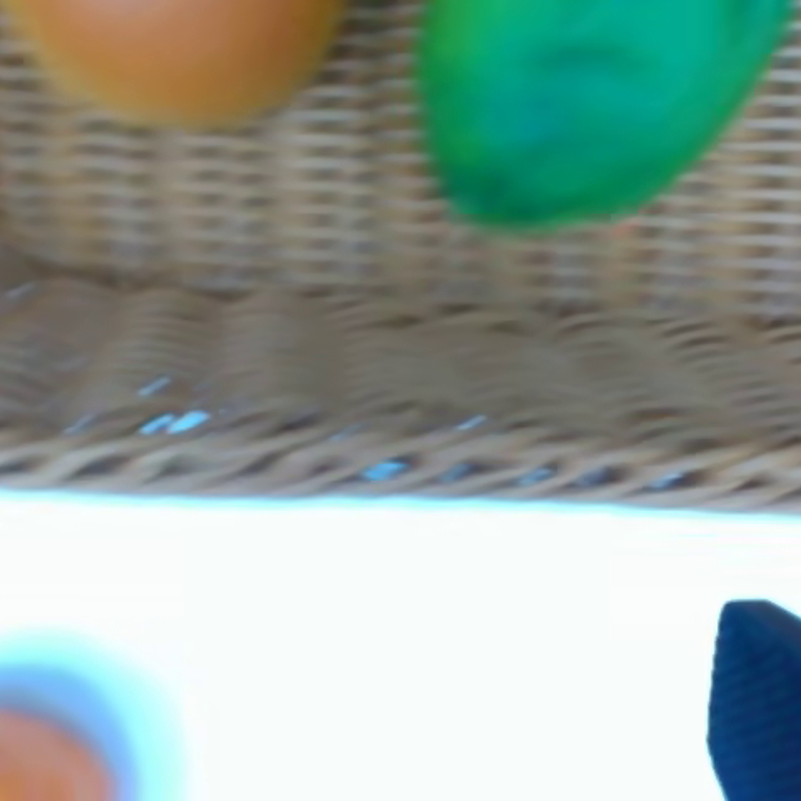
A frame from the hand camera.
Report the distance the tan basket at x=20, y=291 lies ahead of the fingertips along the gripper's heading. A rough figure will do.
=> 10 centimetres
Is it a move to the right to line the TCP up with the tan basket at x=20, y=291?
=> No
